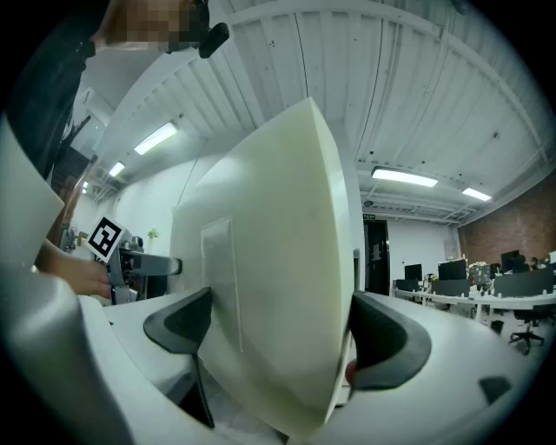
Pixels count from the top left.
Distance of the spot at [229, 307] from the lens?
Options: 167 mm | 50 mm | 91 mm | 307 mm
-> 91 mm
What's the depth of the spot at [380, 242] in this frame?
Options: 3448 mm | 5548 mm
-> 3448 mm
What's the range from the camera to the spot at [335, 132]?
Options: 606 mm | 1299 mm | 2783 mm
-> 1299 mm
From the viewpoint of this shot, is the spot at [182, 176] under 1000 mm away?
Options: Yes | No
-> No
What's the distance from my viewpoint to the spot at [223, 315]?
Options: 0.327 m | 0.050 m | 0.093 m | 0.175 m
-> 0.093 m
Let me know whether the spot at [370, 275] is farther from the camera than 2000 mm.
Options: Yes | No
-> Yes
